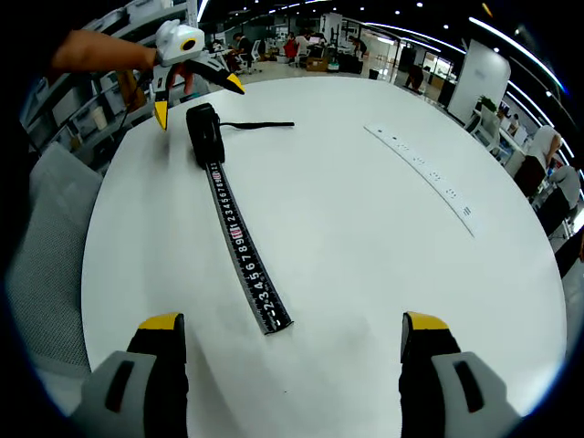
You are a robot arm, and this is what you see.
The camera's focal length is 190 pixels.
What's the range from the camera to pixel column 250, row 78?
2.860 m
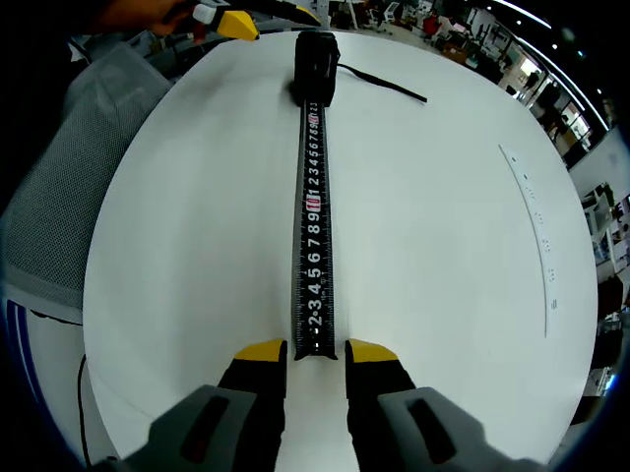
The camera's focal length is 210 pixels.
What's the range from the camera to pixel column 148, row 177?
0.162 m
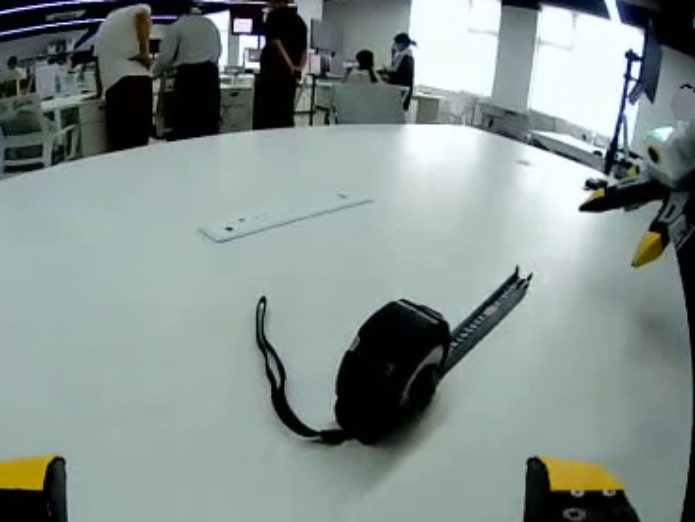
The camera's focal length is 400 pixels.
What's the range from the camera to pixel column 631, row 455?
0.242 m
